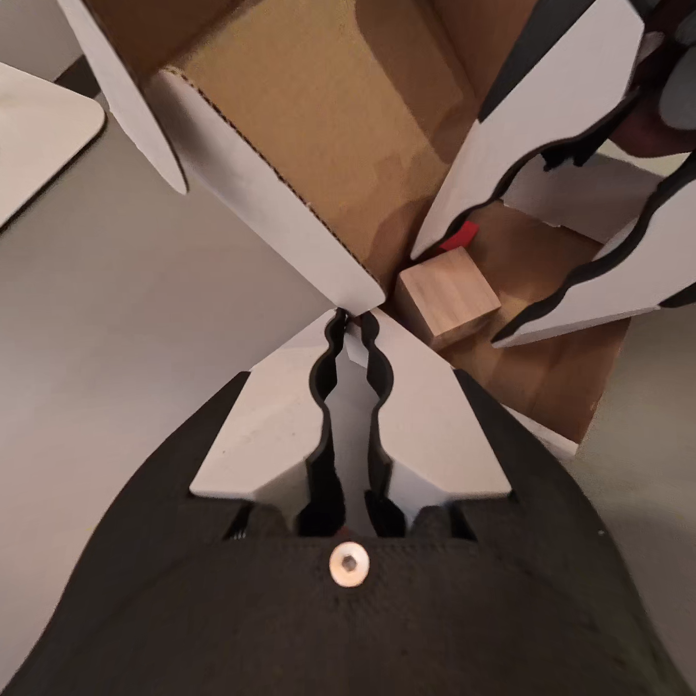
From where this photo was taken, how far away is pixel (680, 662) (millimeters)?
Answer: approx. 143 millimetres
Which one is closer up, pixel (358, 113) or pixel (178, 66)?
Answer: pixel (178, 66)
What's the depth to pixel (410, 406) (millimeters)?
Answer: approx. 83 millimetres
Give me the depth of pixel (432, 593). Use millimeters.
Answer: approx. 47 millimetres
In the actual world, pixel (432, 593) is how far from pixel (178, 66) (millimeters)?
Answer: approx. 151 millimetres
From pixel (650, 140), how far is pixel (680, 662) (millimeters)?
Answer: approx. 220 millimetres
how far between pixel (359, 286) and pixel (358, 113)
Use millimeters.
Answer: approx. 91 millimetres
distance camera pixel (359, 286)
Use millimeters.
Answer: approx. 104 millimetres
